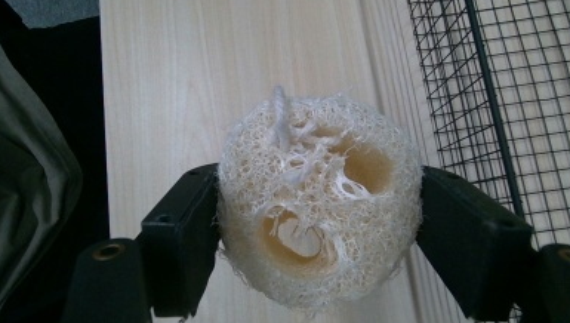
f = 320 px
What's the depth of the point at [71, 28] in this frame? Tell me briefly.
Roughly 366 millimeters from the viewpoint.
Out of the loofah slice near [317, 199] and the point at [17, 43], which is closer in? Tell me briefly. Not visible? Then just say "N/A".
The loofah slice near [317, 199], by the look of it.
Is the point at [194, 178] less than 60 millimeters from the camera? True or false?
false
